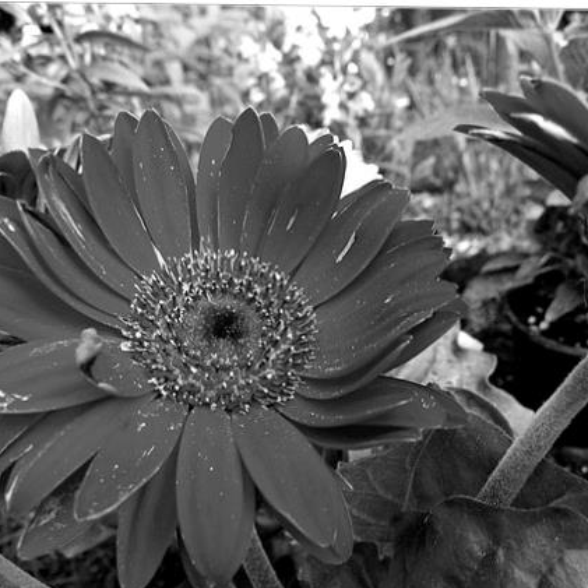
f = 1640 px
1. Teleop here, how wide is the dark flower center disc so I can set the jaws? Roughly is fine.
4 centimeters
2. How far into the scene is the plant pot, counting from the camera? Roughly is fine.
42 centimeters
